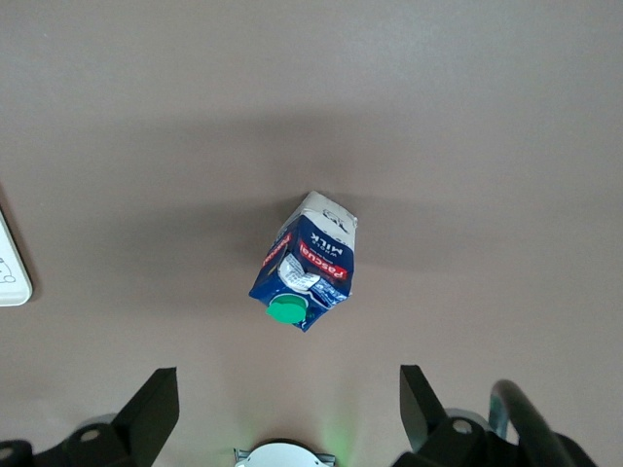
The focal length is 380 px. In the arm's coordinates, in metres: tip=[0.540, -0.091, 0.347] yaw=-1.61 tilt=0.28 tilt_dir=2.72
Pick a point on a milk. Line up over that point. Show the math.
Milk: at (307, 266)
Going straight down, the gripper lands at: (331, 181)
Offset right in the image ~ -0.011 m
Offset up in the image ~ -0.029 m
Image right, in the arm's axes = (cos(yaw), sin(yaw)) = (cos(-1.61), sin(-1.61)) = (-0.039, -0.999)
Image up, in the arm's axes = (-sin(yaw), cos(yaw)) = (0.999, -0.039)
Move = offset right * image right + offset up * image up = -0.011 * (-0.039, -0.999) + (-0.029) * (0.999, -0.039) = (-0.029, 0.012) m
Target = tip + move = (0.540, -0.091) + (-0.029, 0.012) = (0.511, -0.079) m
Distance to move = sqrt((-0.029)**2 + 0.012**2) = 0.031 m
Lined up before the move (within 0.02 m)? 0.031 >= 0.02, so no
